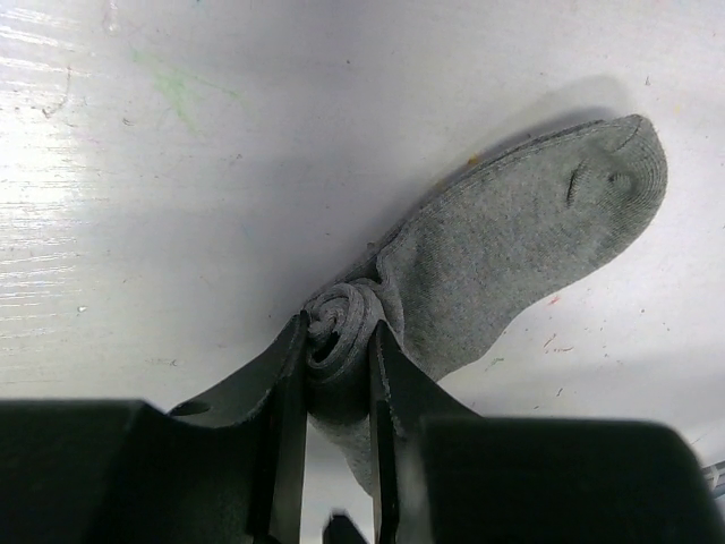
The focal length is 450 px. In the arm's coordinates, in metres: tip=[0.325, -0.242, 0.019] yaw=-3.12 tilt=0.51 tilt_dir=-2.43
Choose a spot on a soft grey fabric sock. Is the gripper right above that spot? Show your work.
Soft grey fabric sock: at (537, 215)
Going straight down, the gripper lands at: (332, 309)
Error right in the picture: about 0.079 m
Error up in the picture: about 0.025 m
Picture right, in the arm's axes = (cos(yaw), sin(yaw)) = (cos(-3.12), sin(-3.12)) = (-1.000, -0.022)
Picture up, in the arm's axes = (-sin(yaw), cos(yaw)) = (0.022, -1.000)
Move = error right * picture right + error up * picture up = 0.079 * (-1.000, -0.022) + 0.025 * (0.022, -1.000) = (-0.078, -0.027) m
Goal = tip + move = (0.325, -0.242) + (-0.078, -0.027) = (0.247, -0.269) m
Length of the move = sqrt((-0.078)^2 + (-0.027)^2) = 0.083 m
Lined up (within 0.02 m)? 0.083 >= 0.02, so no
